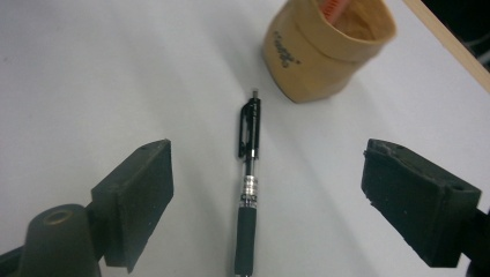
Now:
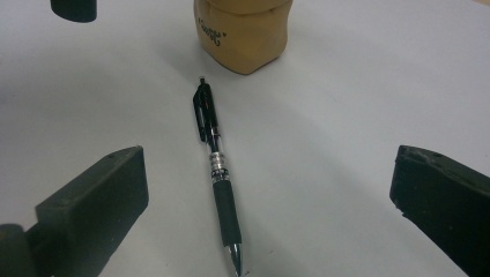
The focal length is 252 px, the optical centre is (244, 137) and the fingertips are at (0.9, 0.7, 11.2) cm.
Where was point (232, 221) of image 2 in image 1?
[250, 251]
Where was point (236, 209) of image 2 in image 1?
[254, 238]
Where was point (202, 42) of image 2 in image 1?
[266, 53]
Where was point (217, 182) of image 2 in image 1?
[244, 208]
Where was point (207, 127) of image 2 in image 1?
[249, 146]
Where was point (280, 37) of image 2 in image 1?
[341, 84]
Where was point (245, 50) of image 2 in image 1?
[308, 82]
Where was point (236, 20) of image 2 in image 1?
[318, 56]
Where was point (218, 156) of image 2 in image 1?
[253, 181]
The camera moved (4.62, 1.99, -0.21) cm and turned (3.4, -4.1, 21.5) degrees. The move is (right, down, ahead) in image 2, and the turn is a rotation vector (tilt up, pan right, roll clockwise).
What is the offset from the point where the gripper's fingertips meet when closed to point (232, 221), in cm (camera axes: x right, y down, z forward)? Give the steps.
Match in image 1: (250, 251)
Lens distortion: small
With the camera's turn undone = (250, 251) rotated by (-3.4, 4.1, -21.5) degrees = (314, 256)
Parallax in x = 314 - 232 = 82 px
Pixels from centre = 314 - 244 = 70 px
Depth = (focal length * move right - pixels from centre * move ahead) / parallax = (252 * 4.62 - 70 * (-0.21)) / 82 = (1164.24 - (-14.7)) / 82 = 1178.94 / 82 = 14.4 cm
Right of the camera = (x - centre x) * depth / focal length = (232 - 244) * 14.4 / 252 = -0.7 cm
Down from the camera = (y - centre y) * depth / focal length = (221 - 137) * 14.4 / 252 = 4.8 cm
Offset = (right, down, depth) - fingertips = (-0.7, 4.8, 14.4) - (0.9, 0.7, 11.2) = (-1.6, 4.1, 3.2) cm
Would the fingertips close on that exact spot? no
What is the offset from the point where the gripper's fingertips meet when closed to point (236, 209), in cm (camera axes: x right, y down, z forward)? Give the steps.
Match in image 1: (254, 238)
Lens distortion: small
With the camera's turn undone = (254, 238) rotated by (-3.4, 4.1, -21.5) degrees = (313, 242)
Parallax in x = 313 - 236 = 77 px
Pixels from centre = 313 - 244 = 69 px
Depth = (focal length * move right - pixels from centre * move ahead) / parallax = (252 * 4.62 - 69 * (-0.21)) / 77 = (1164.24 - (-14.49)) / 77 = 1178.73 / 77 = 15.3 cm
Right of the camera = (x - centre x) * depth / focal length = (236 - 244) * 15.3 / 252 = -0.5 cm
Down from the camera = (y - centre y) * depth / focal length = (209 - 137) * 15.3 / 252 = 4.4 cm
Offset = (right, down, depth) - fingertips = (-0.5, 4.4, 15.3) - (0.9, 0.7, 11.2) = (-1.4, 3.7, 4.1) cm
Would the fingertips close on that exact spot? no
